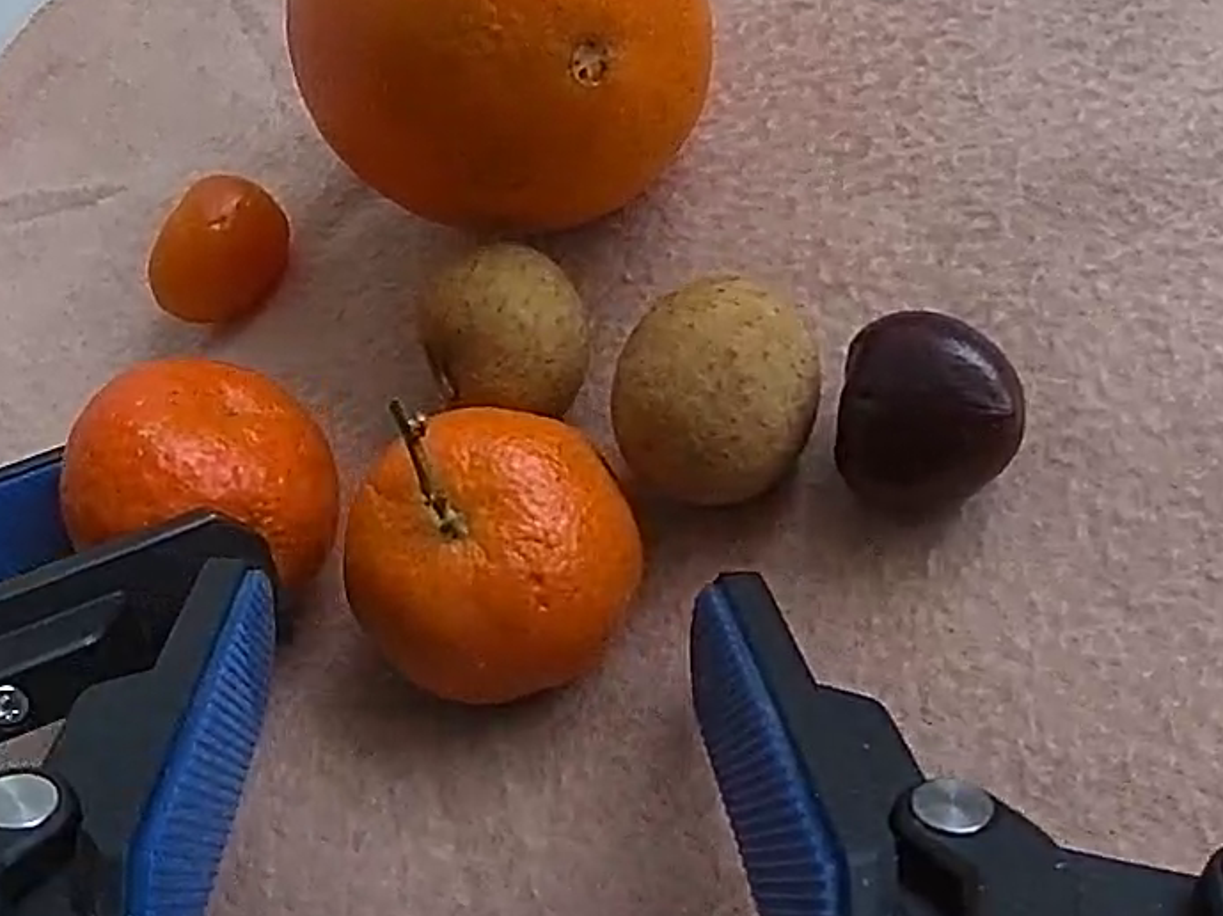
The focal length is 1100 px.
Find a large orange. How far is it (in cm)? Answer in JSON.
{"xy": [497, 9], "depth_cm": 13.9}
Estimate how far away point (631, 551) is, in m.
0.13
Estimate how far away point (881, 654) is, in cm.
11.9
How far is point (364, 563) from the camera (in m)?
0.13
